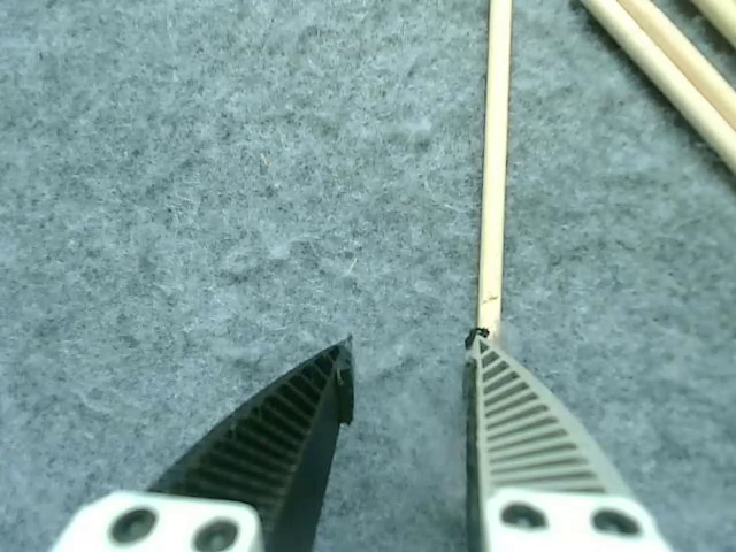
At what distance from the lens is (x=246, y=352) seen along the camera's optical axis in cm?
14.1

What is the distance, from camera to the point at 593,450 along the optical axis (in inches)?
3.43

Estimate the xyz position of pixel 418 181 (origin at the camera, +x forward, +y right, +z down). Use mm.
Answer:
(139, 13, -25)

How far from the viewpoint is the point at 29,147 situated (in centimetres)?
15.6

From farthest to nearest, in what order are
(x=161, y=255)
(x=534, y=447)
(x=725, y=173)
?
(x=161, y=255) > (x=725, y=173) > (x=534, y=447)

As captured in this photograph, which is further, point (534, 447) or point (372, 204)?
point (372, 204)

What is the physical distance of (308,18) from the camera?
147 mm

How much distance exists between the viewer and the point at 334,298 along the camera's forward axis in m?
0.139

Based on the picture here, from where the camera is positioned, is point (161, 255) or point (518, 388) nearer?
point (518, 388)

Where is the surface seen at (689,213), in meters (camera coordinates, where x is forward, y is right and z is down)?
(0.129, 0.079, -0.015)

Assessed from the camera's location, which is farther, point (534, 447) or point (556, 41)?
point (556, 41)

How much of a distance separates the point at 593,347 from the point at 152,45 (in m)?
0.149

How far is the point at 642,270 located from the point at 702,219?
0.019m

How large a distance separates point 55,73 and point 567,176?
152 millimetres

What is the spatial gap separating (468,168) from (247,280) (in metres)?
0.067

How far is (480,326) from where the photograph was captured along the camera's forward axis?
0.132 m

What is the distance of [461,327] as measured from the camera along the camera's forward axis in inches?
5.27

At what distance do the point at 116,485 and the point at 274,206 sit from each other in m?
0.088

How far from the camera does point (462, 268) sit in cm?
13.5

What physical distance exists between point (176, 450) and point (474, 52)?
13.5cm

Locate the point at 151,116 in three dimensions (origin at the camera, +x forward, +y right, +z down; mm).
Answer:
(152, -63, -46)

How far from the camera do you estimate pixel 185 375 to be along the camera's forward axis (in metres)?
0.144

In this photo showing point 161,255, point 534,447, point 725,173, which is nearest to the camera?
point 534,447
